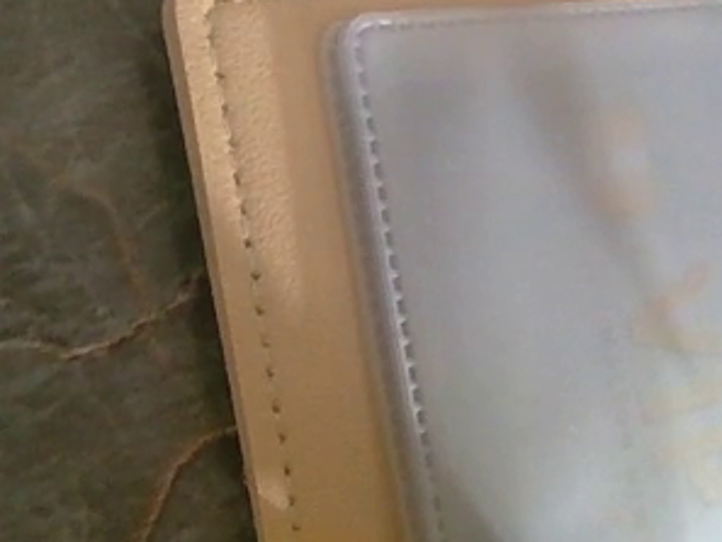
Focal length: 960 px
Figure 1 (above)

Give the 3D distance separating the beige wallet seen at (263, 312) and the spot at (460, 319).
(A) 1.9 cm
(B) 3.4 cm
A
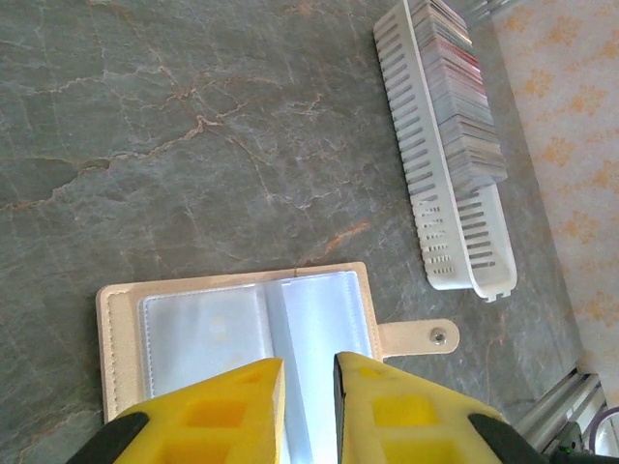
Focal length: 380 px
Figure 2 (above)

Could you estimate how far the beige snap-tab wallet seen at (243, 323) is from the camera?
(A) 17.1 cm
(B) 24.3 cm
A
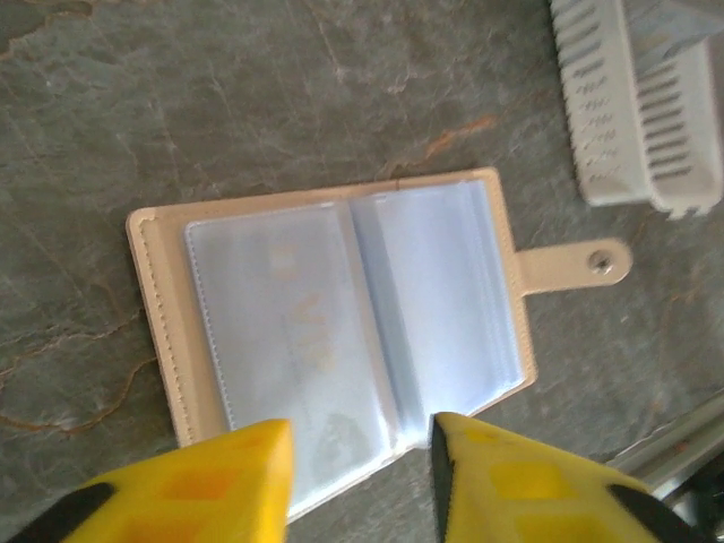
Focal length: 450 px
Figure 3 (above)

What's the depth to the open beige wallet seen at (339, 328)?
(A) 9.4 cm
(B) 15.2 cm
B
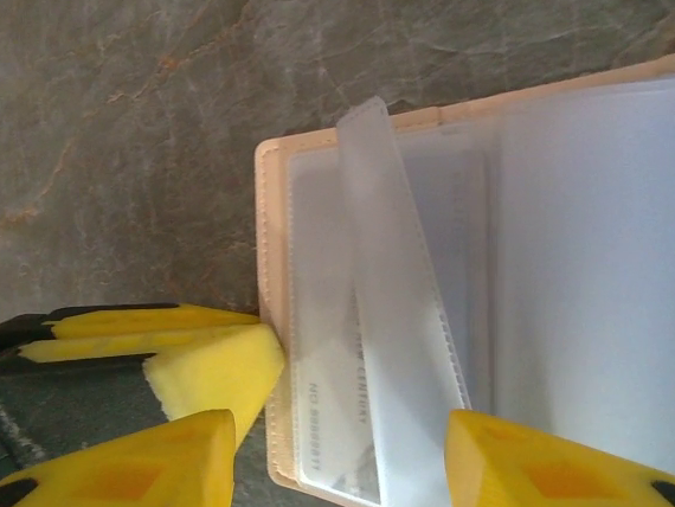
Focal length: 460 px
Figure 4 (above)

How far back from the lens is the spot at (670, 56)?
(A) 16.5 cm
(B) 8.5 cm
B
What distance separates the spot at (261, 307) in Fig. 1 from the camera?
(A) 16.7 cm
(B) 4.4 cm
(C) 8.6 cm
C
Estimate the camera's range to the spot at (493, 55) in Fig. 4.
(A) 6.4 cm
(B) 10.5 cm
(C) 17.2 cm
B
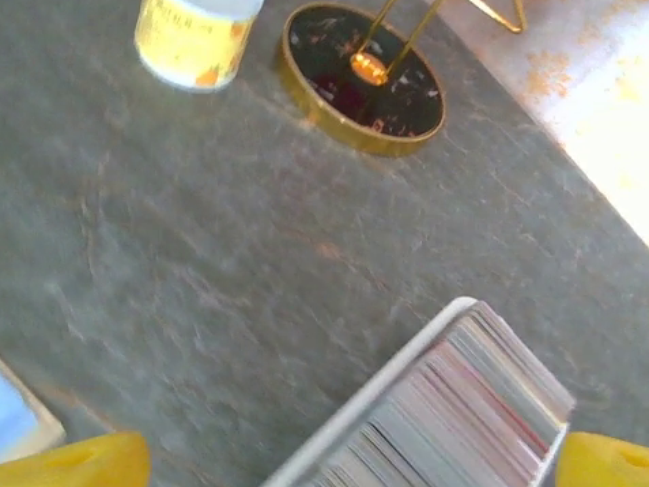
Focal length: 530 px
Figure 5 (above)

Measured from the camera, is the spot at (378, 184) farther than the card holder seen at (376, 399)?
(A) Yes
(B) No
A
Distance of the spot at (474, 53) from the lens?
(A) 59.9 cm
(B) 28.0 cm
A
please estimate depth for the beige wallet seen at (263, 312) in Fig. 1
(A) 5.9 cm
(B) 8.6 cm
B
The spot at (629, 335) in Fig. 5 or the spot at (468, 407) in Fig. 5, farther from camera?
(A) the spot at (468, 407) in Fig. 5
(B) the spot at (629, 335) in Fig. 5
B
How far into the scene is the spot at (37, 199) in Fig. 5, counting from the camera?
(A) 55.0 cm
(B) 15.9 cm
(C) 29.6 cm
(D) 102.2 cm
C
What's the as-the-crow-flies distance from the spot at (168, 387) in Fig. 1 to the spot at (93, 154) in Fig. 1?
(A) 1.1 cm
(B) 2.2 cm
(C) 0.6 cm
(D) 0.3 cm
B
